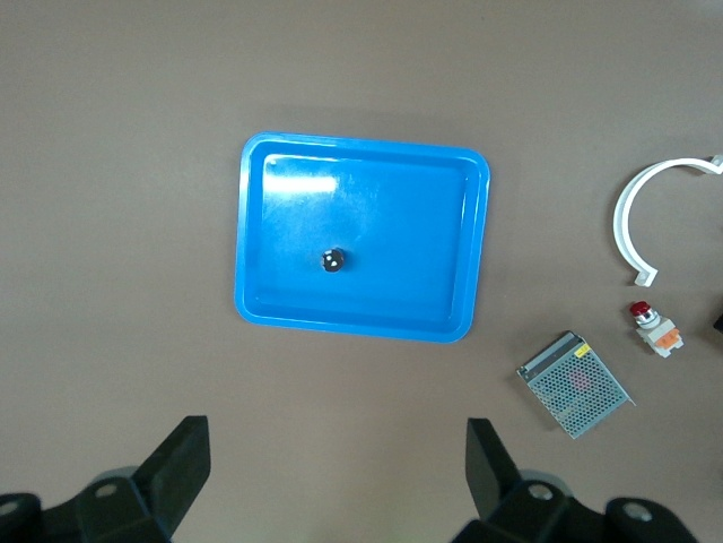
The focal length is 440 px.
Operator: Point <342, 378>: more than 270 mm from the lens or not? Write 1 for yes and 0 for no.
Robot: 1
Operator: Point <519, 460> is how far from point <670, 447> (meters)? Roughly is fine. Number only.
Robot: 0.23
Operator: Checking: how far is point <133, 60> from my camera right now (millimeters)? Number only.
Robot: 603
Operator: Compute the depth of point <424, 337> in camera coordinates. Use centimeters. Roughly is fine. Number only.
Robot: 62
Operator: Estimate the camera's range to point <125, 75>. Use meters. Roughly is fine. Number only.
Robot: 0.61
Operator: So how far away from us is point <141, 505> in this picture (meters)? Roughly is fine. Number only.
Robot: 0.10
